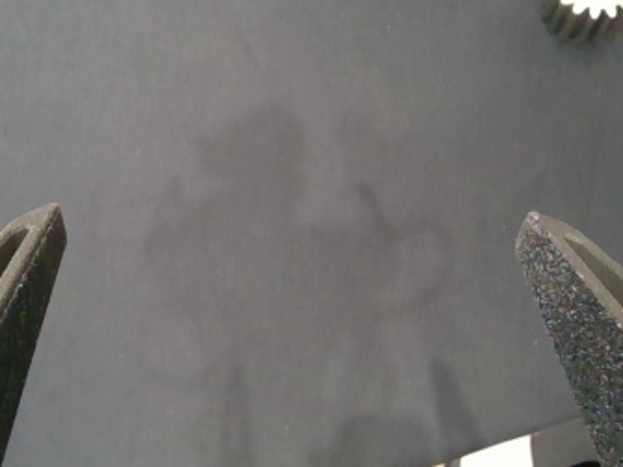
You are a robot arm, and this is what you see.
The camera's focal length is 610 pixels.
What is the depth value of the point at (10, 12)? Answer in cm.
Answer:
Roughly 36.9 cm.
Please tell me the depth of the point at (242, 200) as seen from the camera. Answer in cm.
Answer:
Roughly 33.0 cm.
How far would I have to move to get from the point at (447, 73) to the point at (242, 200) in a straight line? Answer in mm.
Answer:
Roughly 131 mm.
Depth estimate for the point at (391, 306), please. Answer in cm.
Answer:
Roughly 31.2 cm.
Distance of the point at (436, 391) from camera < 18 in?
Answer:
Yes.
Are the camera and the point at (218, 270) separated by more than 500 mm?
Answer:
No.
